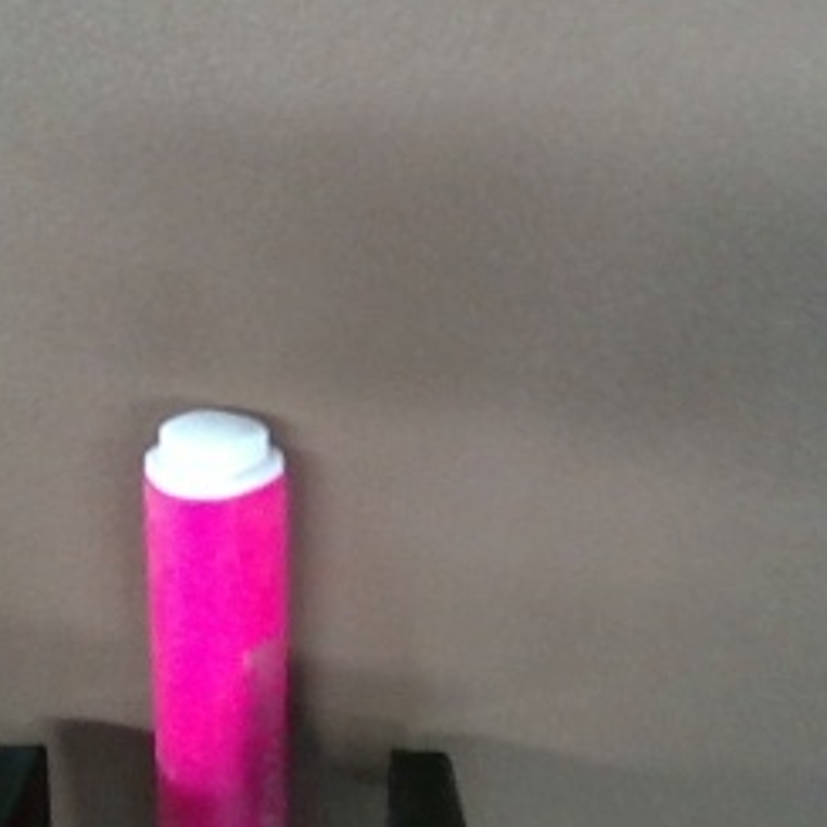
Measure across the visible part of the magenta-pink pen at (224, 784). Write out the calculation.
Real span ~ 1.5 cm
Opposite edges: (158, 785), (286, 784)
Span in the image = sqrt((286 - 158)**2 + (785 - 784)**2) = 128 px
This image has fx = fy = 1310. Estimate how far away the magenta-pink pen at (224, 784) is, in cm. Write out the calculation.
Distance from the camera = focal length * real span / span in the image = 1310 * 1.5 / 128 = 15.4 cm
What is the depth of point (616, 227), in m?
0.139
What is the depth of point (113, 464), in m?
0.151
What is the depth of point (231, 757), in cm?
14.5
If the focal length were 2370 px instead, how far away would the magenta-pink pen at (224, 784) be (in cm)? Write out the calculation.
Distance from the camera = focal length * real span / span in the image = 2370 * 1.5 / 128 = 27.8 cm
